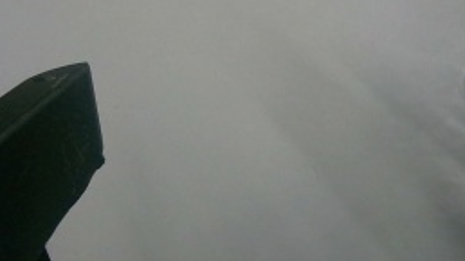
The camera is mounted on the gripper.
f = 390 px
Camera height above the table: 140 mm
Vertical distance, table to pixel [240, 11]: 0 mm
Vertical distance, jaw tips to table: 36 mm
